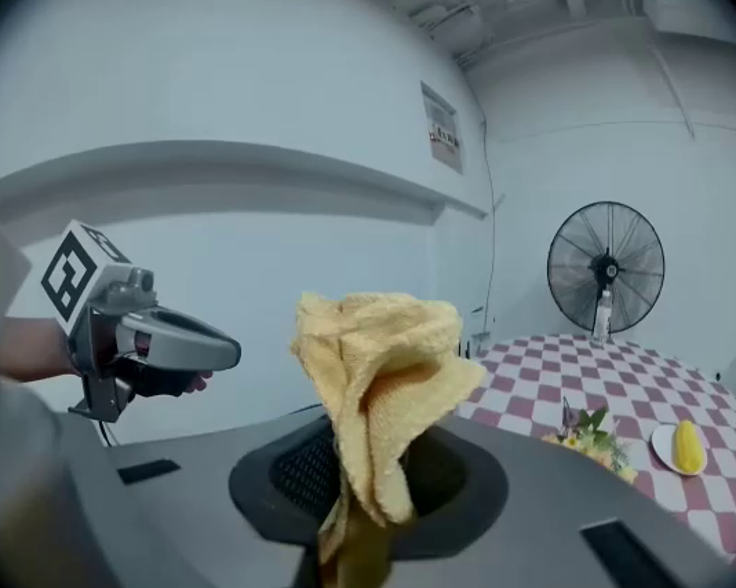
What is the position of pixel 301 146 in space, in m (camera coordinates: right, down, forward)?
(-0.208, -0.456, 0.552)

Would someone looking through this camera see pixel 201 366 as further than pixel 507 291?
No

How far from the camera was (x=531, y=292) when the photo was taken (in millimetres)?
1465

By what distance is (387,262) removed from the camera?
3.493 feet

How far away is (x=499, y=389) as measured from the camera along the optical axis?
0.50m

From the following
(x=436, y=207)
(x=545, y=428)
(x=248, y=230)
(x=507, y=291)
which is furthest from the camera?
(x=507, y=291)

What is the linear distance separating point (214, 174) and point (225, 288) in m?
0.38

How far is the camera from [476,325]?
1665 mm

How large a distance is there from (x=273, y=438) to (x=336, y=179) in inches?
37.09

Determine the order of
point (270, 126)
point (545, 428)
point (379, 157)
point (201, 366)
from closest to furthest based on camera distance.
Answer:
point (201, 366)
point (545, 428)
point (270, 126)
point (379, 157)

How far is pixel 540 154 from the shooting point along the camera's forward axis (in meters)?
1.20

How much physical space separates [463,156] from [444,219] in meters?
0.56

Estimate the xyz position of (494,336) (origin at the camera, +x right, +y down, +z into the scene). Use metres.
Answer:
(1.188, 0.401, 1.755)

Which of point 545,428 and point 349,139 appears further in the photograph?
point 349,139

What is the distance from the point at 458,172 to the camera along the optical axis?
1.19m

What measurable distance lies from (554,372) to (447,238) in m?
0.99

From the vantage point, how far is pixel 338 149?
0.64 m

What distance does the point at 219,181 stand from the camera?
1.787ft

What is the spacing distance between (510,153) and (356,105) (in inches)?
60.43

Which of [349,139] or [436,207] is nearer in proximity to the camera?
[349,139]

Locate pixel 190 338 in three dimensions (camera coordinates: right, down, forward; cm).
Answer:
(-14.2, 3.5, 13.6)

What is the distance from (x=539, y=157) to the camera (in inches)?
48.01

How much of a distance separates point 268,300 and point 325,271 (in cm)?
25.6
